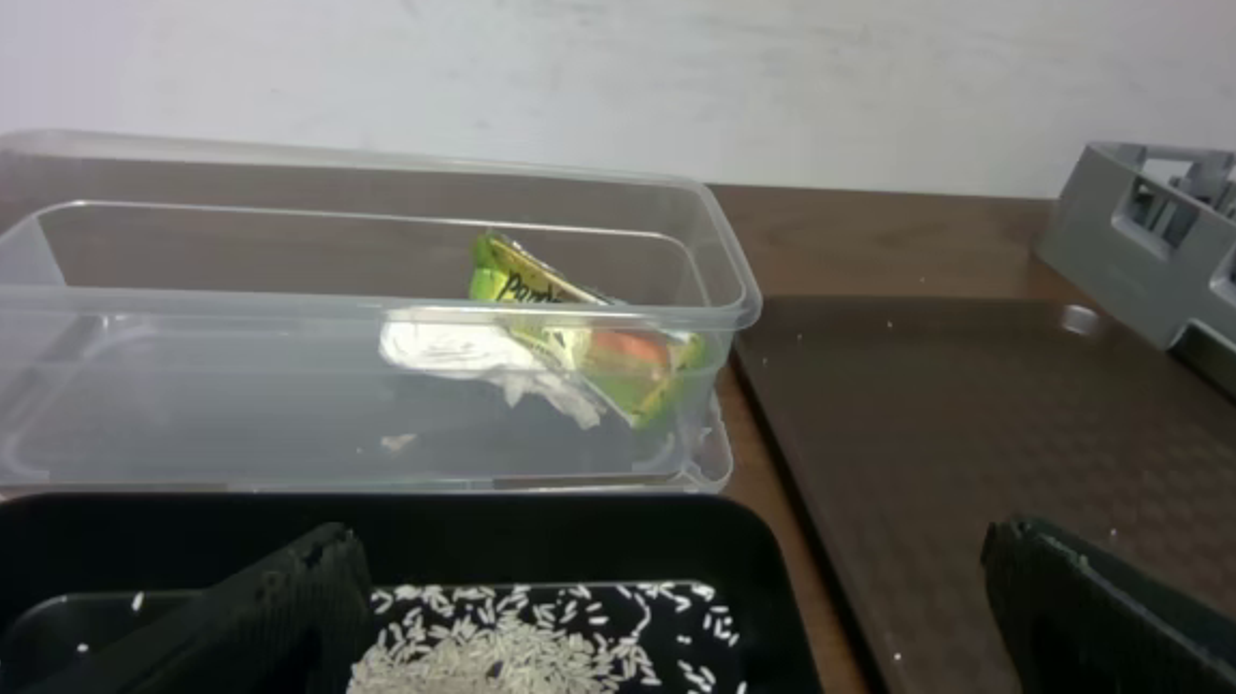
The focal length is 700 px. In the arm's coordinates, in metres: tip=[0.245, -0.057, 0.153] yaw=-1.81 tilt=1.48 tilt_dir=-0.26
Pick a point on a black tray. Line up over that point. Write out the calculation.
Black tray: at (80, 551)
Going straight down, the gripper lands: below the image
Offset right in the image ≈ -0.176 m
Offset up in the image ≈ 0.092 m
Image right, in the arm's axes = (cos(yaw), sin(yaw)) = (cos(-1.81), sin(-1.81)) = (-0.237, -0.972)
Image up, in the arm's axes = (-sin(yaw), cos(yaw)) = (0.972, -0.237)
Move = offset right · image right + offset up · image up = -0.176 · (-0.237, -0.972) + 0.092 · (0.972, -0.237) = (0.131, 0.149) m
Goal = tip + move = (0.245, -0.057) + (0.131, 0.149) = (0.376, 0.092) m
Length of the move = √(0.131² + 0.149²) = 0.198 m
Already lined up (within 0.02 m)? 0.198 ≥ 0.02, so no
